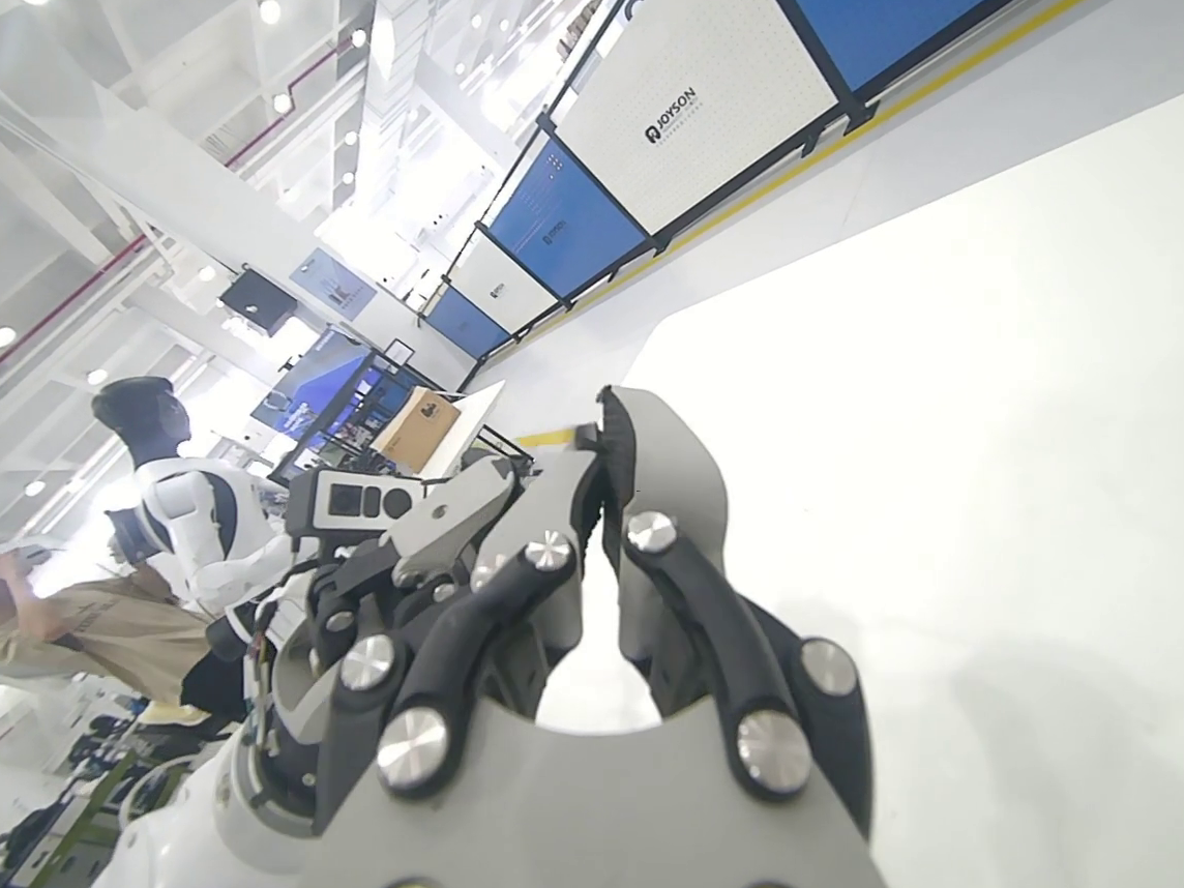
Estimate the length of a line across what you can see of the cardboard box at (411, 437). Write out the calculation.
Actual size ≈ 30.0 cm
Opposite edges: (393, 461), (442, 397)
Size in the image = √((442 - 393)² + (461 - 397)²) = 81 px
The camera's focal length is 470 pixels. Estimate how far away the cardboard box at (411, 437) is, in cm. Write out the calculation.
Depth = focal length × actual size / size in the image = 470 × 30.0 / 81 = 174.1 cm
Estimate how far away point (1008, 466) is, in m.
0.24
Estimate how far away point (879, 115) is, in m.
2.04
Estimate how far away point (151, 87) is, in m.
3.27
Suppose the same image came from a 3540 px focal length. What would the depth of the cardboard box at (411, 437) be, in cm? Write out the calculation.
Depth = focal length × actual size / size in the image = 3540 × 30.0 / 81 = 1311.1 cm
